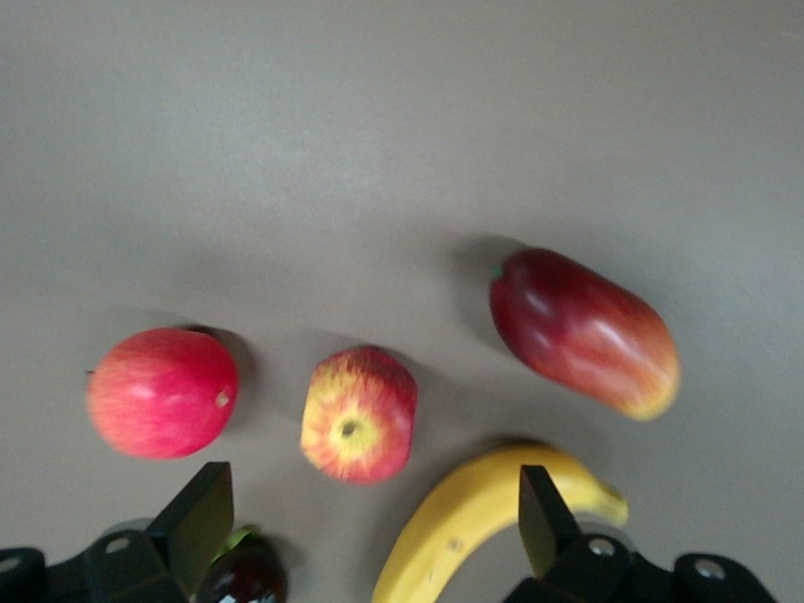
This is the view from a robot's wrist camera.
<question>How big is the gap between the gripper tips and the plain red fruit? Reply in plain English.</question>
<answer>Around 15.1 centimeters, I'd say.</answer>
